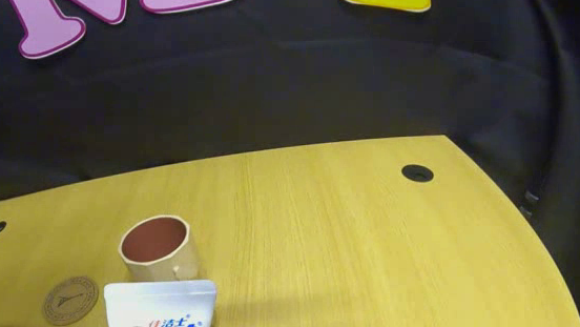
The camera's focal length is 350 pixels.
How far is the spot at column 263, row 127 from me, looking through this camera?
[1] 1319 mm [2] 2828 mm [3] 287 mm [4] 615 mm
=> [4]
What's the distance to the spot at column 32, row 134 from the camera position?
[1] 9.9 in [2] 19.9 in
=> [2]
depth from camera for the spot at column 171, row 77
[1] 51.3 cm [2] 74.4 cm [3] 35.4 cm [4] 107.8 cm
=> [1]
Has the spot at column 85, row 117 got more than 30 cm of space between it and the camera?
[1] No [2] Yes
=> [2]
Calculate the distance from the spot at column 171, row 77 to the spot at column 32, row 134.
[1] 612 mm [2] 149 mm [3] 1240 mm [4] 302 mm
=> [4]
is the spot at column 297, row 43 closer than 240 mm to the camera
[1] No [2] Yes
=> [1]
